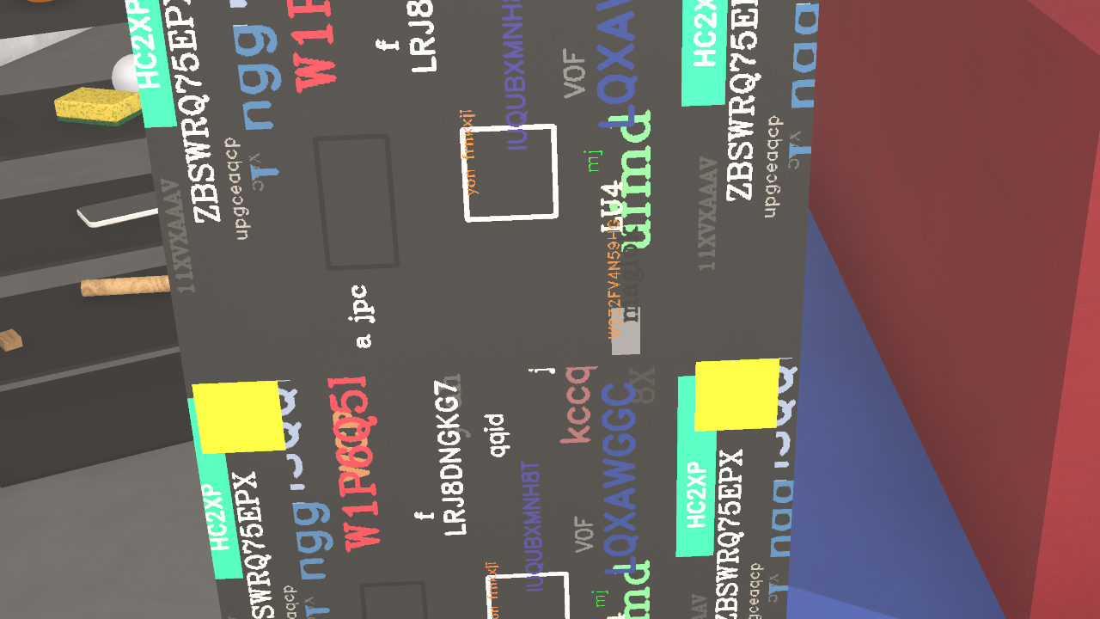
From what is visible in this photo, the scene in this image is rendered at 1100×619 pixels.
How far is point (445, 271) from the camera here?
20.4 cm

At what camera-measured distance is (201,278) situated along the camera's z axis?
20.3 cm

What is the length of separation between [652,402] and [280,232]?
2.36 inches

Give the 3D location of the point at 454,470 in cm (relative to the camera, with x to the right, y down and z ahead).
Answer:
(-1.5, 2.4, 21.8)

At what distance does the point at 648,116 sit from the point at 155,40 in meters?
0.066

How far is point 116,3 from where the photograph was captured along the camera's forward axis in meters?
1.889

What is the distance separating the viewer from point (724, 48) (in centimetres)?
19.2

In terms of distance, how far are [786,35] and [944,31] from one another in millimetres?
148

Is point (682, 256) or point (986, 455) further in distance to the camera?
point (986, 455)

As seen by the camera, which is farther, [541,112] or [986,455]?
[986,455]

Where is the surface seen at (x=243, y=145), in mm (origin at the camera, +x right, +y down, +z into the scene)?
(-41, -22, 195)

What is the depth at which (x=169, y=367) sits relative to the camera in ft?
7.480

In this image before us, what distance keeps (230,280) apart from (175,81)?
2.9 cm

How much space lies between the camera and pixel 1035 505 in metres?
0.275

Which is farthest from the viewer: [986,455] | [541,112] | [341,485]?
[986,455]

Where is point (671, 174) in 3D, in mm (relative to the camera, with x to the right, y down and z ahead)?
(17, -19, 199)

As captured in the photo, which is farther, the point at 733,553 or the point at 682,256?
the point at 733,553

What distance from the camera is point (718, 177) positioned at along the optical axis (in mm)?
200

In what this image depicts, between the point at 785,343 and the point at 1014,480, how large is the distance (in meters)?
0.099

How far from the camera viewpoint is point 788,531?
0.226 meters

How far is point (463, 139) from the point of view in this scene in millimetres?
196

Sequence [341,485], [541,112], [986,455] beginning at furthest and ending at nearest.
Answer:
[986,455]
[341,485]
[541,112]

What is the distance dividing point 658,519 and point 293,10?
9.5 cm
